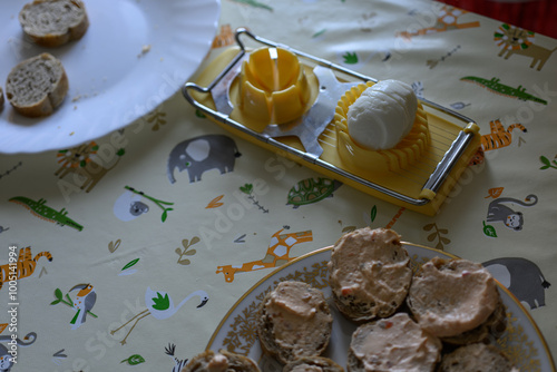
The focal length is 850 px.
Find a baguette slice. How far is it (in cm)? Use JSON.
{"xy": [452, 296], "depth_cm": 47.6}
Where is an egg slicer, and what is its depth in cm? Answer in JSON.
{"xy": [315, 123], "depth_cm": 58.6}
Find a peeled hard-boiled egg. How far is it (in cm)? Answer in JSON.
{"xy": [382, 115], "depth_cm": 53.2}
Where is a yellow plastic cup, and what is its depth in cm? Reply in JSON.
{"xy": [273, 86], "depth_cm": 59.9}
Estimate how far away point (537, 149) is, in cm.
55.6
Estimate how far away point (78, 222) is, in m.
0.571
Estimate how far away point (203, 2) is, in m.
0.656
